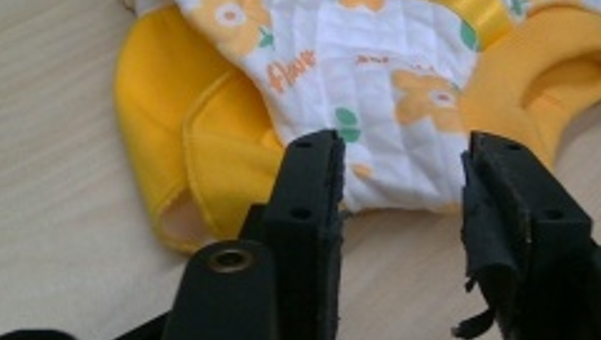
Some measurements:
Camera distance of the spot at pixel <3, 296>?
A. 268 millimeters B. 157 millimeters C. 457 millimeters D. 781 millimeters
B
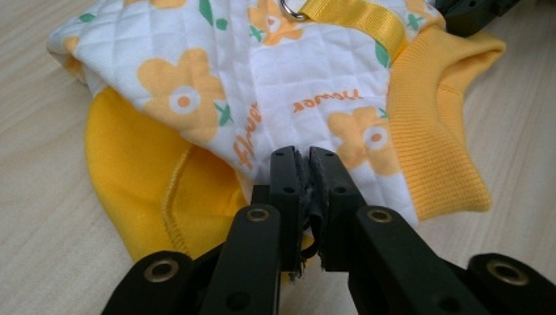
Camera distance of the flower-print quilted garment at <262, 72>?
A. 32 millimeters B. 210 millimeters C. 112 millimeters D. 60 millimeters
C
